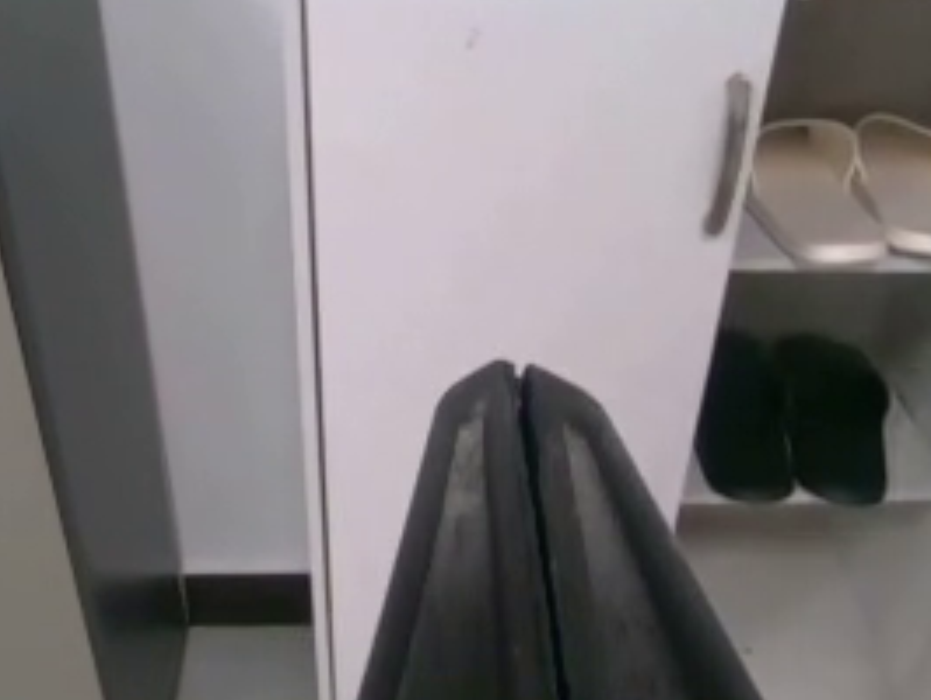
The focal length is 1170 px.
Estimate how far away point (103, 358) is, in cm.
83.2
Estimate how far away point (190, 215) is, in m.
0.919
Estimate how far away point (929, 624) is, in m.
0.889
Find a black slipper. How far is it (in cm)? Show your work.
Pixel: (838, 390)
Opposite edges: (785, 421), (883, 421)
Size in pixels = 883 − 785 = 98 px
Actual size ≈ 7.4 cm
Distance from the camera = focal length × actual size / size in pixels = 1170 × 7.4 / 98 = 88.3 cm
